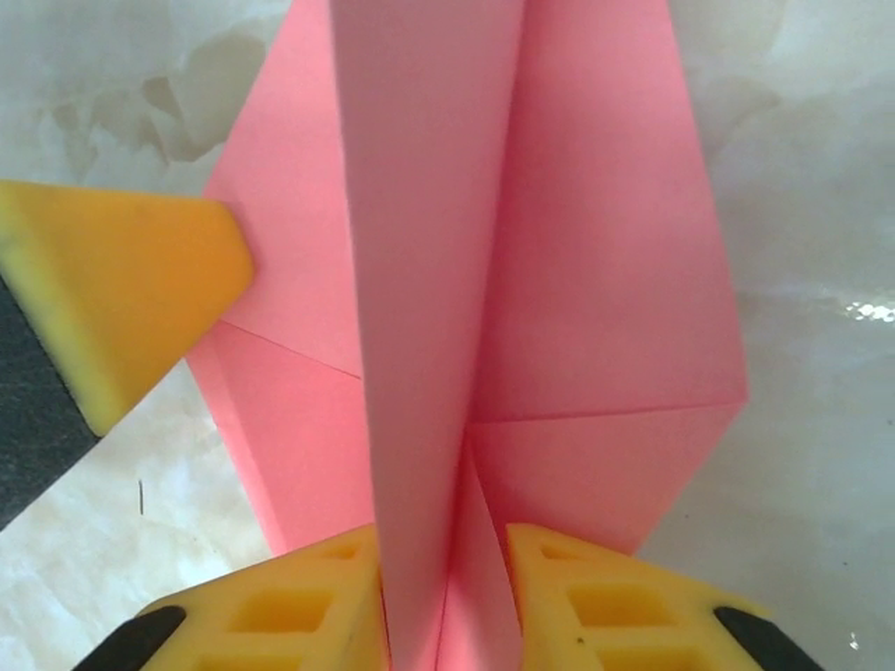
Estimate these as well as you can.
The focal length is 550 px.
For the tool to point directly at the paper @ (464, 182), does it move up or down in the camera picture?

Up.

